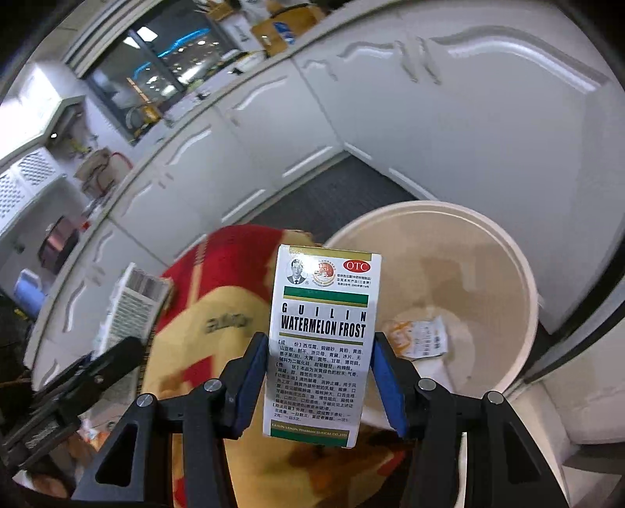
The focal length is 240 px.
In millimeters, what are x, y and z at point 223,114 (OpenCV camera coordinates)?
(-454, -819, 936)

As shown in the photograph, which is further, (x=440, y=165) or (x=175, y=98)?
(x=175, y=98)

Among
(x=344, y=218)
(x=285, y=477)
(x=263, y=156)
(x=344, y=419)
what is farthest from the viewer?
(x=263, y=156)

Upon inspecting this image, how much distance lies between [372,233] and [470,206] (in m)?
0.39

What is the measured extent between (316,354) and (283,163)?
4.355ft

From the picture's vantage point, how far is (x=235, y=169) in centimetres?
117.1

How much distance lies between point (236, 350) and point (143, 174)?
131.8cm

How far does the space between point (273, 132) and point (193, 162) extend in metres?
0.46

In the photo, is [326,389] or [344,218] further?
[344,218]

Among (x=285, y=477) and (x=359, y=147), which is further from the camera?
(x=359, y=147)

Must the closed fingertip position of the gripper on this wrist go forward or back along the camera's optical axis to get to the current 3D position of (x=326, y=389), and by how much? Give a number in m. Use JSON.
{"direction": "back", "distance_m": 0.024}

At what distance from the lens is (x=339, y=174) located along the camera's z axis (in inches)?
48.54

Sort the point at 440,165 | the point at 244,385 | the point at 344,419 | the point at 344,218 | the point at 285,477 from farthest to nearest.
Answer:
the point at 344,218, the point at 440,165, the point at 285,477, the point at 344,419, the point at 244,385

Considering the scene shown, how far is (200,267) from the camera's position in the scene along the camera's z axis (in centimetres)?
31.5

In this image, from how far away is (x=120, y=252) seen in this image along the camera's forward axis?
104.8 cm

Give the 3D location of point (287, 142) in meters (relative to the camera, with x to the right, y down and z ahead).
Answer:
(-0.143, -0.737, 1.150)

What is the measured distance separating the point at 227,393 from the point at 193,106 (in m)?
1.76

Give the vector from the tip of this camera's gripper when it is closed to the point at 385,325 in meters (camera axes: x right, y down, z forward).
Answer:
(0.133, 0.052, 0.304)

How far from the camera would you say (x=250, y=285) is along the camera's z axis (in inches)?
11.41

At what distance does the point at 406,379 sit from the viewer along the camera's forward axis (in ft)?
0.26

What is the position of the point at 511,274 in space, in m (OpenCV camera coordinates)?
(0.212, -0.005, 0.196)

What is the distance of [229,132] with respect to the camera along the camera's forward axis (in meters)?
1.02

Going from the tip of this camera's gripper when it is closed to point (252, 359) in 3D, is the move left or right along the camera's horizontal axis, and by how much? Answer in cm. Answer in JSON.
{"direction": "left", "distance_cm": 2.7}

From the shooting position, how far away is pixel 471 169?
406mm

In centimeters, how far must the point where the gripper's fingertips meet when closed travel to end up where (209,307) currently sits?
16.9

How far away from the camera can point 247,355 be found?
0.10m

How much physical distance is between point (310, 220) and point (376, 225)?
854mm
